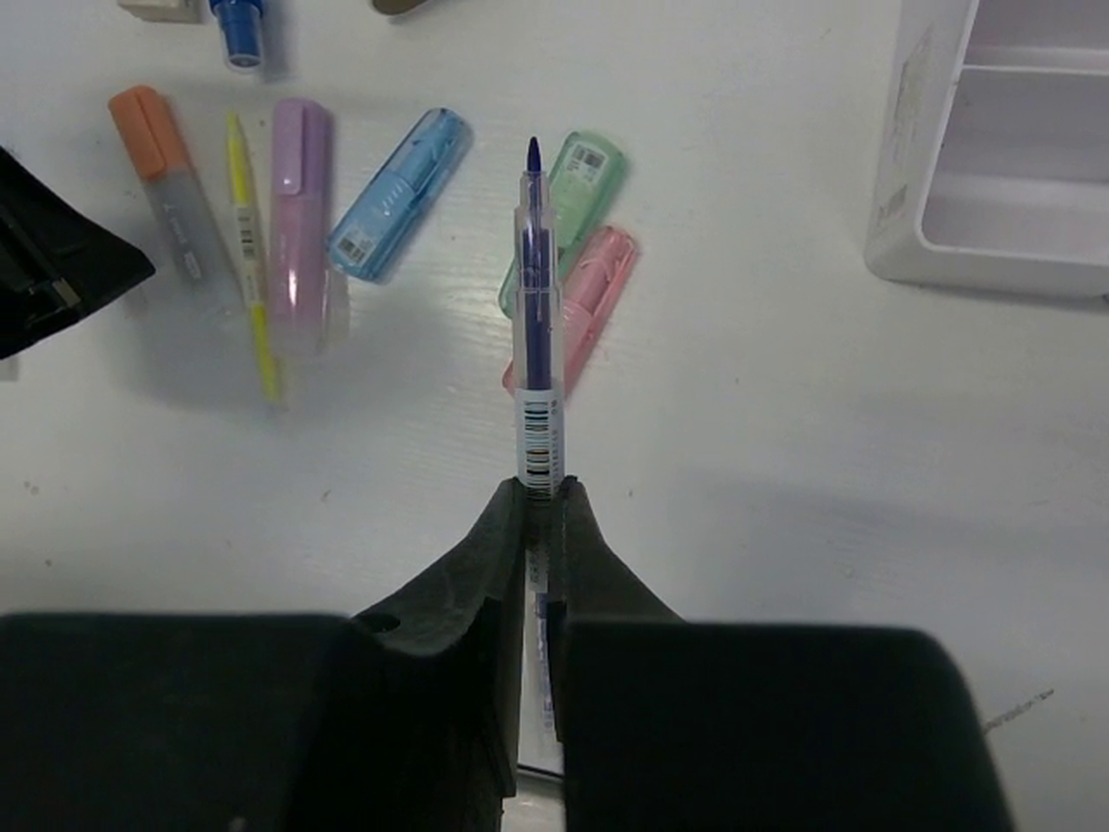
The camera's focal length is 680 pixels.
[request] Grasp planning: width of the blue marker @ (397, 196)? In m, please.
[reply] 0.026
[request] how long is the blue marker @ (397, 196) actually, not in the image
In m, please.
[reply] 0.085
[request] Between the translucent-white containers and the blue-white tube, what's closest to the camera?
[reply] translucent-white containers
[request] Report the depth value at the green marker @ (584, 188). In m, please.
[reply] 0.286
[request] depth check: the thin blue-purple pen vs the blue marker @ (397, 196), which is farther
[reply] blue marker
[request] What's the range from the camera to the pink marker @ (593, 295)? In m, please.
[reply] 0.289
